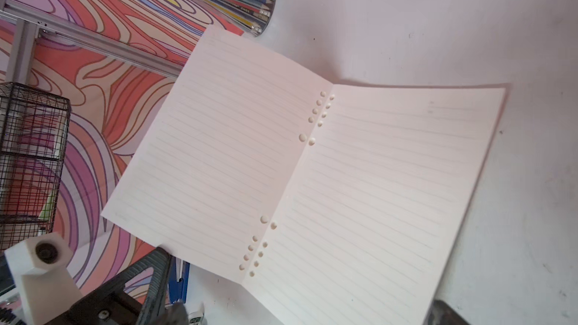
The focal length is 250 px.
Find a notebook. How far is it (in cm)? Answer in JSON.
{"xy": [295, 181], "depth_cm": 27.5}
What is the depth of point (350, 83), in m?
0.26
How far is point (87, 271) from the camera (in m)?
0.64
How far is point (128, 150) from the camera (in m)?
0.70
